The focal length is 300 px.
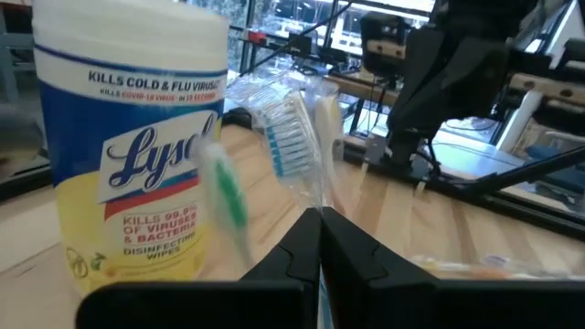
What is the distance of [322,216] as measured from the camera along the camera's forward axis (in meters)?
0.097

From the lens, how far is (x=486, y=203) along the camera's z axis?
0.526 meters

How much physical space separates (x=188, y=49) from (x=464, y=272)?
0.366m

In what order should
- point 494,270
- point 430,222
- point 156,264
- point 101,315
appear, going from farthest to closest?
point 430,222, point 494,270, point 156,264, point 101,315

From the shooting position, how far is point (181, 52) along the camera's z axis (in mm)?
159

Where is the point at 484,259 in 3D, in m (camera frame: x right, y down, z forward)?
(0.249, 0.120, 0.383)

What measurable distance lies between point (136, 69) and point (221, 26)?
60 millimetres

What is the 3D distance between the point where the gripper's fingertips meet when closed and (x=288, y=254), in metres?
0.042

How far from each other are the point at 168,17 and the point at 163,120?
54 mm

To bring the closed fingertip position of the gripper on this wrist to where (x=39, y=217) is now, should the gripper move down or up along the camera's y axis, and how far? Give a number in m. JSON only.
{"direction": "down", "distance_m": 0.031}

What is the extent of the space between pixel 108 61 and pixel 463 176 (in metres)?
0.662

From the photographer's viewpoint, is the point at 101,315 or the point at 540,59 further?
the point at 540,59

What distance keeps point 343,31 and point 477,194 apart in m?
4.043

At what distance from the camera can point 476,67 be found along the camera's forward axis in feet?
0.651

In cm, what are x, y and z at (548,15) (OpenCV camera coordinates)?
(18.5, -11.1, 21.3)

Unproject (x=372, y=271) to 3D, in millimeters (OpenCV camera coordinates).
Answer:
(16, 22, 61)

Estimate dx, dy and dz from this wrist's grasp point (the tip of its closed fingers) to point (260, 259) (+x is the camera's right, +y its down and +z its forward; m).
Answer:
(-0.046, 0.075, 0.195)

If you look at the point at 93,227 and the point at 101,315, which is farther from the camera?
the point at 93,227

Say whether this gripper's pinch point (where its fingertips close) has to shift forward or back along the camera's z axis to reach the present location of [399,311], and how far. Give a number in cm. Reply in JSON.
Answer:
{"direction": "back", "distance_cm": 6.5}

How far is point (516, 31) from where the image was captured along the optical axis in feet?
0.670

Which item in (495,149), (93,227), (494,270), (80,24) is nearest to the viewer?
(80,24)

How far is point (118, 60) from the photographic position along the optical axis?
5.80 inches

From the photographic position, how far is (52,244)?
26.7 cm

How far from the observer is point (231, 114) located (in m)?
0.675

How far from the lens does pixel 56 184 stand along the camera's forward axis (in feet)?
0.621

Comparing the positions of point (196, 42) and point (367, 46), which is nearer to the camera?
point (196, 42)

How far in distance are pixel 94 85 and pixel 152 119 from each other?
31 mm
